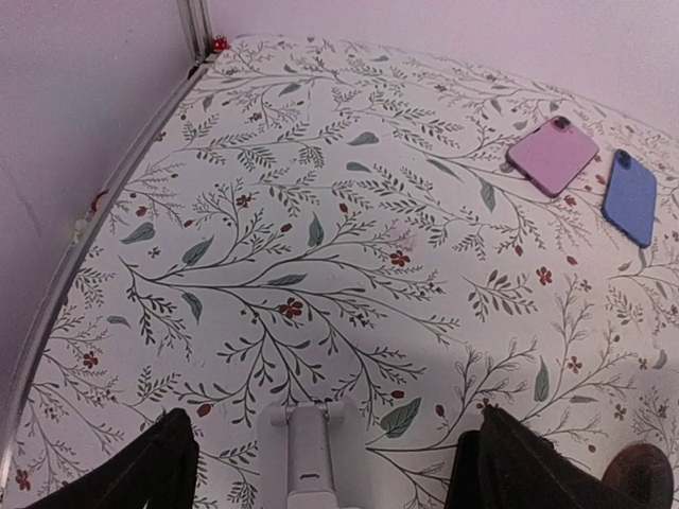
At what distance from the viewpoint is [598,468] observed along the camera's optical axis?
0.615 feet

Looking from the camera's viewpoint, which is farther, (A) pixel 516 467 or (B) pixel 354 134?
(B) pixel 354 134

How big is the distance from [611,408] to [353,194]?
284mm

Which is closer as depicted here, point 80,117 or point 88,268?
point 88,268

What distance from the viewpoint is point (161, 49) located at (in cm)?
40.3

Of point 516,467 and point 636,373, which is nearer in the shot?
point 516,467

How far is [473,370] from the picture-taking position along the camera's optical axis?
0.231 meters

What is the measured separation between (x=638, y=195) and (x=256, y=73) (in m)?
0.485

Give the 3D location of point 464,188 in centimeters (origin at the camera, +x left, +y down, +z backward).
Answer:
(-11.7, -5.6, -31.5)

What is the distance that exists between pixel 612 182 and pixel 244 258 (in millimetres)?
397

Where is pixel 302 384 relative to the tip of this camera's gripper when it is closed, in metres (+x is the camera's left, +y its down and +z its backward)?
(0.022, 0.037, -0.132)

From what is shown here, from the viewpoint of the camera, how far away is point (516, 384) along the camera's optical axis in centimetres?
22.6

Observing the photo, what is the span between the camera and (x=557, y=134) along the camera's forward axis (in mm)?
358

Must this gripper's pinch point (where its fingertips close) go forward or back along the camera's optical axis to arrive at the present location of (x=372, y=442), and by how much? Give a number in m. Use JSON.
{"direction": "forward", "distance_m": 0.113}

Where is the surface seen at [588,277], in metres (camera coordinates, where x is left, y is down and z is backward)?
(-0.226, 0.025, -0.271)

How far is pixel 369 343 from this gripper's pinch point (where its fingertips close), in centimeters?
15.0

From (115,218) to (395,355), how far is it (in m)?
0.268

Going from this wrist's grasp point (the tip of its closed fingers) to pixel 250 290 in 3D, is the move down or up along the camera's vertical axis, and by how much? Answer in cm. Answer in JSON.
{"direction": "up", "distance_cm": 2.2}

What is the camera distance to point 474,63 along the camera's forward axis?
0.437m

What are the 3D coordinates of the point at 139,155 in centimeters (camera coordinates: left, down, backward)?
(21.1, -10.1, -34.1)

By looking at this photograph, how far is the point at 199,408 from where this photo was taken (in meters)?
0.213

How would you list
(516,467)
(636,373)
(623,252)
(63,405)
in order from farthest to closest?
(623,252)
(636,373)
(63,405)
(516,467)

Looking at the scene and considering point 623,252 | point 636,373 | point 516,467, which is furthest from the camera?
point 623,252

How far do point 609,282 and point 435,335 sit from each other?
186 mm

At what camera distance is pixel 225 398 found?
0.219m

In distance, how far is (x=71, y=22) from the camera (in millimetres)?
242

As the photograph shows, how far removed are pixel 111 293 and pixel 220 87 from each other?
0.269m
